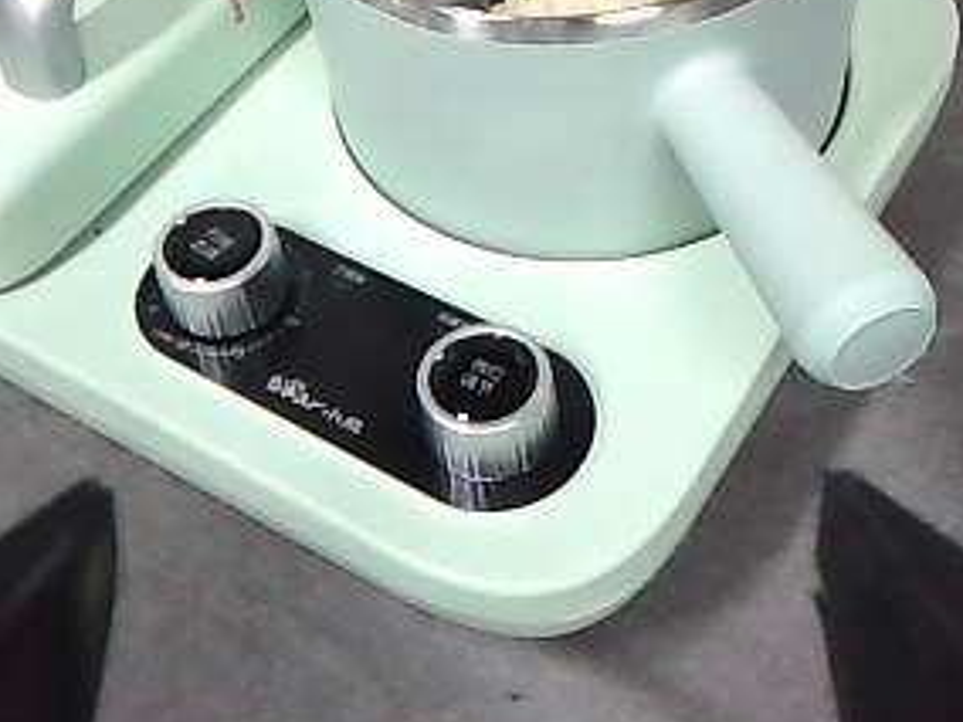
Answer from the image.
object width the straight handle (cm) = 2.8
the small steamer distance from viewpoint (cm) = 36.8
the straight handle maximum length (cm) = 8.8
the straight handle depth from viewpoint (cm) = 32.5
est. distance the small steamer seen at (584, 116) to the straight handle seen at (801, 222) (cm) = 6.5
